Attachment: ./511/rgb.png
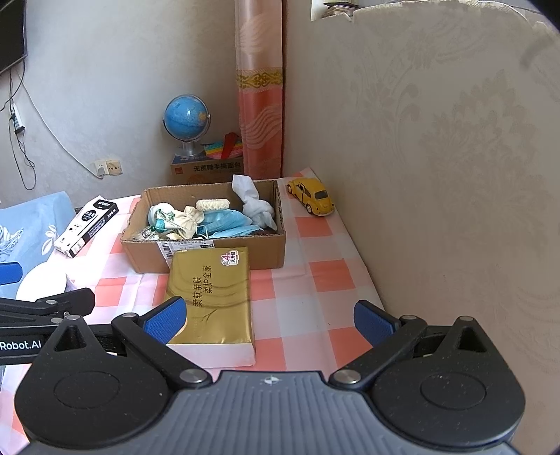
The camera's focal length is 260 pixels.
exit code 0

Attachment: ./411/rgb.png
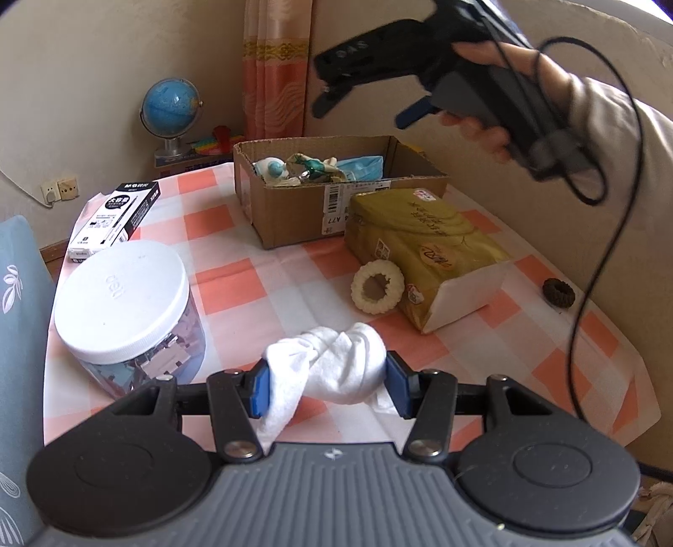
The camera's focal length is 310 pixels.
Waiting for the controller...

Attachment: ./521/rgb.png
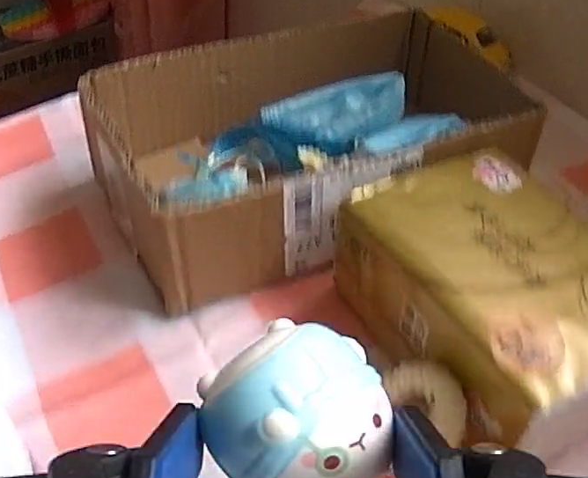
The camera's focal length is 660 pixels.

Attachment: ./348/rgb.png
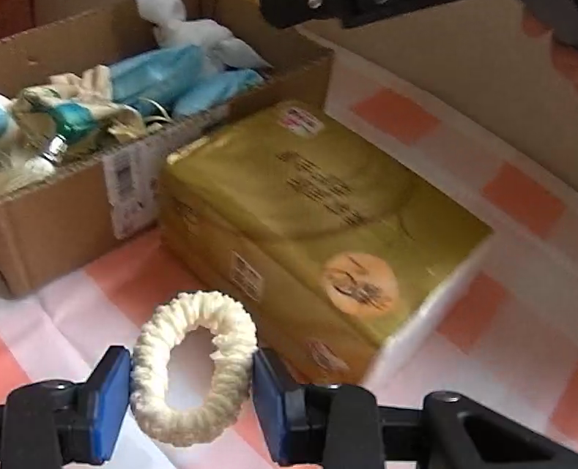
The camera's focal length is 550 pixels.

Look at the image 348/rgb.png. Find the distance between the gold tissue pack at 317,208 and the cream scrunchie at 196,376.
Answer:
Around 93 mm, point to point.
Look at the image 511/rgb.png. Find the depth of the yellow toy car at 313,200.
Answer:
Maybe 456 mm.
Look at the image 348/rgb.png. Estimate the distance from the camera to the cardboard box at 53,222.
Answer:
232 mm.
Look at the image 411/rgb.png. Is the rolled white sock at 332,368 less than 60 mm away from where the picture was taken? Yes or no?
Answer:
No
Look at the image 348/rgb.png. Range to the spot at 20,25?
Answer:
Depth: 787 mm.
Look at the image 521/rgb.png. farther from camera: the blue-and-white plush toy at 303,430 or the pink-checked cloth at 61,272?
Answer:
The pink-checked cloth, it's more distant.
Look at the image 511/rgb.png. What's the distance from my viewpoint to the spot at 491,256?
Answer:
Roughly 148 mm from the viewpoint.
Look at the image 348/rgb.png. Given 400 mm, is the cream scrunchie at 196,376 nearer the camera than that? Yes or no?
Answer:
Yes
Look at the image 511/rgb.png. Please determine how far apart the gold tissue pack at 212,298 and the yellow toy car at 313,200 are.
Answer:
Around 272 mm, point to point.
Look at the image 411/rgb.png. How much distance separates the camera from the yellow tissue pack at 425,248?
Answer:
233 mm or so.
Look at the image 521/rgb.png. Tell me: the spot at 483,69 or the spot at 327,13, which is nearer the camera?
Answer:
the spot at 483,69
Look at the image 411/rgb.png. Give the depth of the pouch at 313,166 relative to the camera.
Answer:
285 mm.
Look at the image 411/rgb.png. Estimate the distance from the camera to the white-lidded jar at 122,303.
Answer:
That's 156 mm.
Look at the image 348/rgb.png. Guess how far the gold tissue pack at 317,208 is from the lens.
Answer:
235 mm or so.
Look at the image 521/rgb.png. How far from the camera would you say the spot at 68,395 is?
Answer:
Close to 281 mm.
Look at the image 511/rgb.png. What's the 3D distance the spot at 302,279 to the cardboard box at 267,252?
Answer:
It's about 63 mm.
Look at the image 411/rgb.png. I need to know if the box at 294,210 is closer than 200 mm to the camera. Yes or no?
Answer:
No
